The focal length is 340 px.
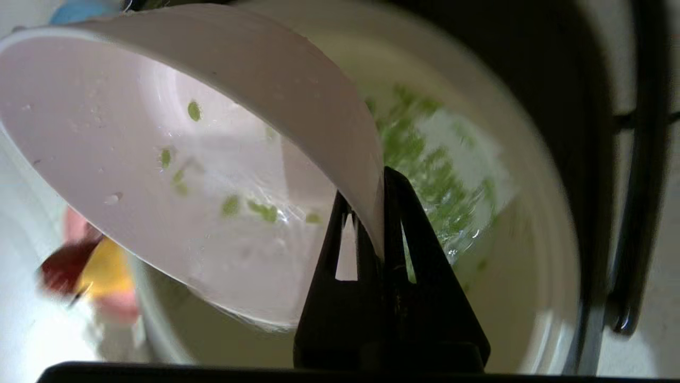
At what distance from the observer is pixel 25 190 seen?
580mm

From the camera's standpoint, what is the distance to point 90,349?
59.7 centimetres

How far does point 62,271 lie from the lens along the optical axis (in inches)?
16.89
